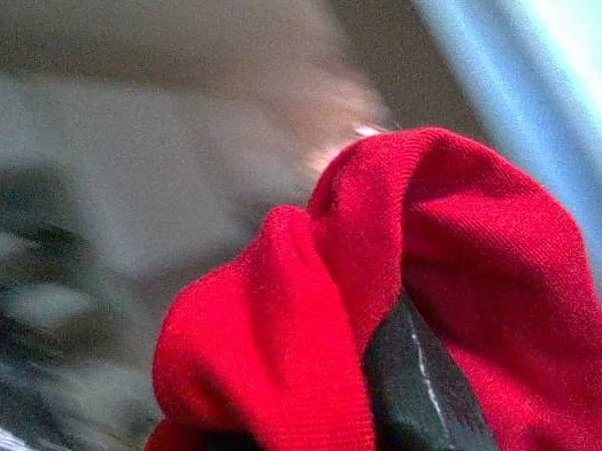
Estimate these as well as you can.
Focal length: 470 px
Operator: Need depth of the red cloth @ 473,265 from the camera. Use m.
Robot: 0.078 m
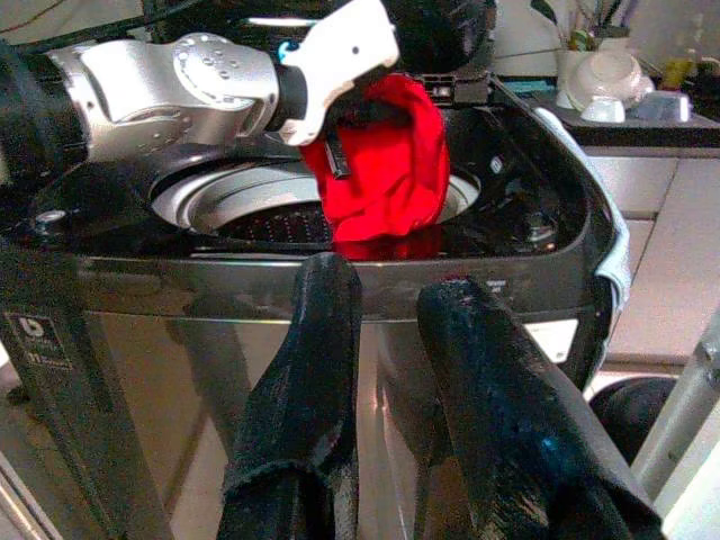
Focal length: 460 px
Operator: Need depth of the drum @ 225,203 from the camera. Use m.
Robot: 0.774 m
